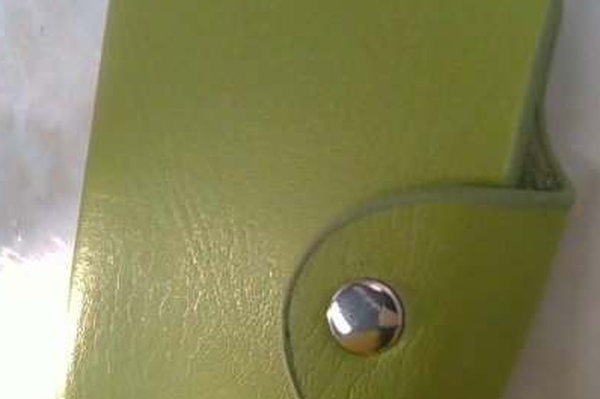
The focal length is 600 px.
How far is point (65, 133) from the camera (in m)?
0.129
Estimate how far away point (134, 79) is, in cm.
9.7
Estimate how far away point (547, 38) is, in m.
0.071
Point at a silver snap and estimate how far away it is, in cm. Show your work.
Location: (364, 315)
Edges: (329, 329), (402, 305)
Span in pixels = √((402 - 329)² + (329 - 305)²) = 77 px
True span ≈ 1.0 cm
Depth = focal length · true span / span in pixels = 600 · 1.0 / 77 = 7.8 cm
